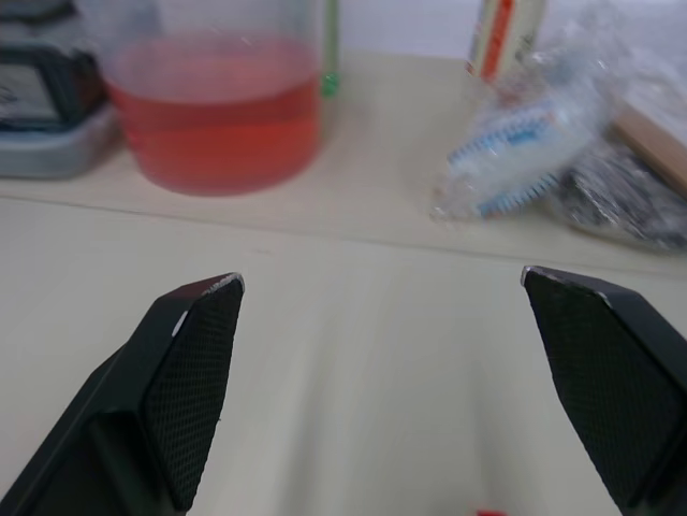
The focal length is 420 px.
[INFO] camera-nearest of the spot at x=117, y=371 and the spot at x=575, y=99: spot at x=117, y=371
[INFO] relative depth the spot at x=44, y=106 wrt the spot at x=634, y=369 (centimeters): 23.5
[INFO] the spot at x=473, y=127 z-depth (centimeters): 30.2
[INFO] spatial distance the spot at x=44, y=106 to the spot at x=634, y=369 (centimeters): 37.1
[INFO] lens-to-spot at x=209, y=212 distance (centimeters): 30.7
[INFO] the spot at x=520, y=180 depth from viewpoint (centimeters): 26.8
